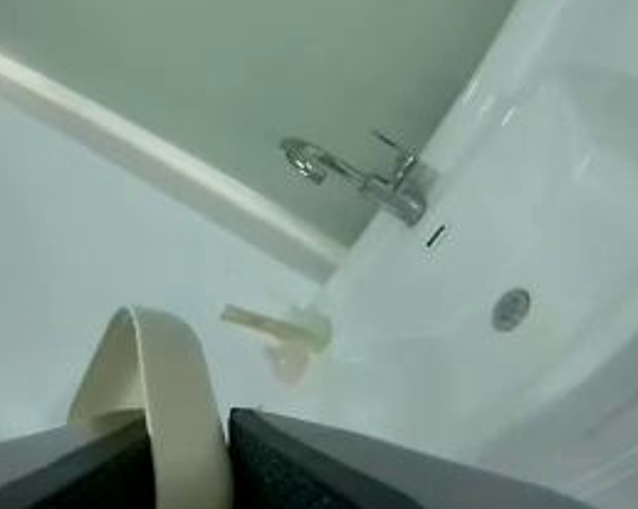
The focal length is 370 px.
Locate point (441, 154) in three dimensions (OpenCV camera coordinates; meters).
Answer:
(0.198, -0.156, 0.599)

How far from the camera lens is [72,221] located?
0.839 metres

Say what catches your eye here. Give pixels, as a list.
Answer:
- soap dish (169, 418)

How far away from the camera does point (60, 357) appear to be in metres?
1.212

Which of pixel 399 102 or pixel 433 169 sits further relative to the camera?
pixel 399 102

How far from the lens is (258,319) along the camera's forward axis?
2.299 ft

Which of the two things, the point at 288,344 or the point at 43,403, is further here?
the point at 43,403

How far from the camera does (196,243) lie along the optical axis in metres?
0.801

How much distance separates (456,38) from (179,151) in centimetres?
66.4

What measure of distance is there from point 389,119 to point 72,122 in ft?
2.450

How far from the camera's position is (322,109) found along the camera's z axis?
30.57 inches

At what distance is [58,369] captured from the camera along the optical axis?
1275mm

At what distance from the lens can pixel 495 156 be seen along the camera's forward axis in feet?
1.753

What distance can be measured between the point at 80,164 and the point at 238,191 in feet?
1.293

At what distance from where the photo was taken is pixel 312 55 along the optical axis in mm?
719

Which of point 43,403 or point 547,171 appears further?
point 43,403

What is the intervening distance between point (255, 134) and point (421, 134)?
358 millimetres

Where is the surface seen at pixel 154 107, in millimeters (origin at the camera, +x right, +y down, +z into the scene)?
(-390, -366, 815)
